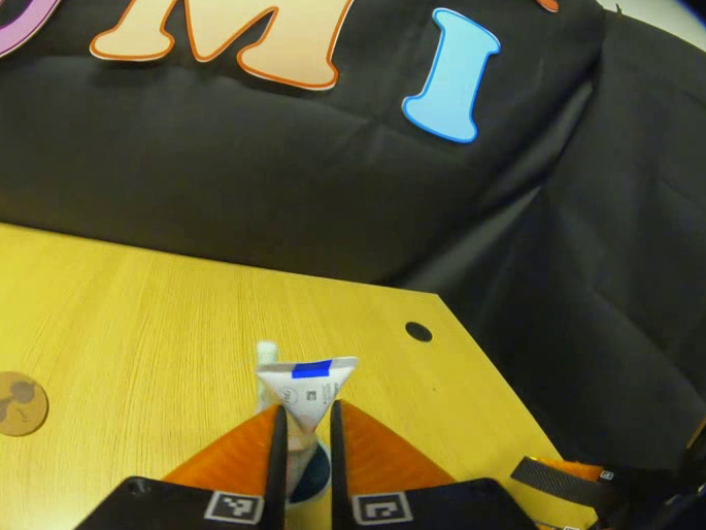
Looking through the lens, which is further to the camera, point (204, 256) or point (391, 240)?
point (391, 240)

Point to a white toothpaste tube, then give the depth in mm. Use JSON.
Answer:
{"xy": [308, 385], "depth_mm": 136}

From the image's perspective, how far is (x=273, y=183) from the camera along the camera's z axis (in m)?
0.50

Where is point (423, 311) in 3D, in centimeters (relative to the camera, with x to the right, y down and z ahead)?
(14.5, 10.8, 65.8)

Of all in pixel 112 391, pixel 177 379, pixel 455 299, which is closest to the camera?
pixel 112 391

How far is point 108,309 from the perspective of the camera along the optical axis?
1.089ft

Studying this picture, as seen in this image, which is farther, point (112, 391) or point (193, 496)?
point (112, 391)

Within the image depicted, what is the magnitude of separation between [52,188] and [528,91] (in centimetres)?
93.7

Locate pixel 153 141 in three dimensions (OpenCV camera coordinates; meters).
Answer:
(-0.283, -0.206, 0.382)

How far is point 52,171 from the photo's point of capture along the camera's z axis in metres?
0.33

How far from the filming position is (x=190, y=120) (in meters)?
0.39

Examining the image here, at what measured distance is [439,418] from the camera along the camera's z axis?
1.329 ft

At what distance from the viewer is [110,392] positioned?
0.24 meters

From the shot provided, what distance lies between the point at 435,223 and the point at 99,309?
2.071 ft

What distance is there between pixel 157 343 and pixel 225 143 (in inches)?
13.01

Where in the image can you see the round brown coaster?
[12,403]

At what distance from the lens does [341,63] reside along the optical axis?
413 mm

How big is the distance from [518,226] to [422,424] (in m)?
0.59

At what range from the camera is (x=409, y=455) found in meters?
0.10

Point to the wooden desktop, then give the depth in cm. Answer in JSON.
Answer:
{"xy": [121, 325], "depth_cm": 32.3}
